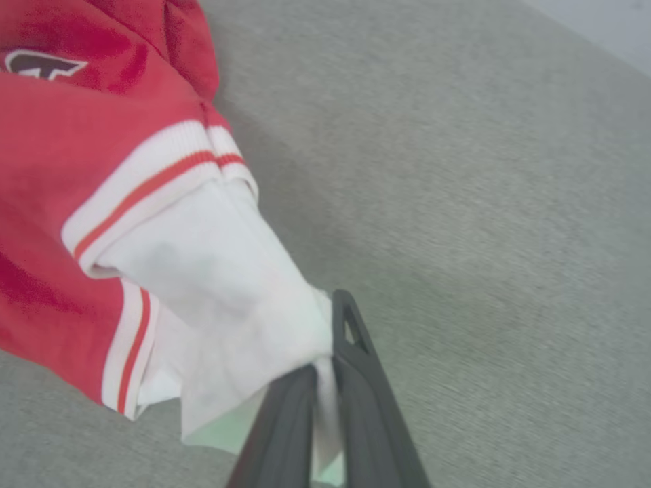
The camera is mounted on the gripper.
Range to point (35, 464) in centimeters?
15.6 centimetres

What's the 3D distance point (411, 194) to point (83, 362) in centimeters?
17.6 centimetres

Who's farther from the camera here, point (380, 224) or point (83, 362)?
point (380, 224)

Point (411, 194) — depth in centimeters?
18.9 centimetres

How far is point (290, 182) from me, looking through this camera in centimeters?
18.0 centimetres

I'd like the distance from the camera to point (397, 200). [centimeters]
18.7 centimetres

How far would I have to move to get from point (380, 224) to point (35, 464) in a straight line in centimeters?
21.0 centimetres

